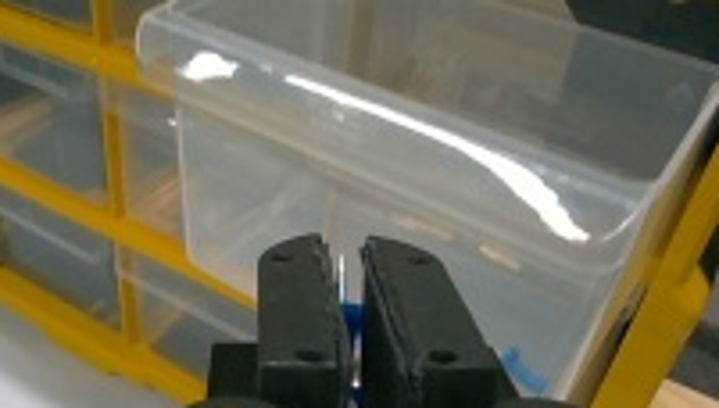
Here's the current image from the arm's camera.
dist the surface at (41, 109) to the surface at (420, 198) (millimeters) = 290
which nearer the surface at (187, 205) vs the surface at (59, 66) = surface at (187, 205)
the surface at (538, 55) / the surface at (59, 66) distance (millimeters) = 233
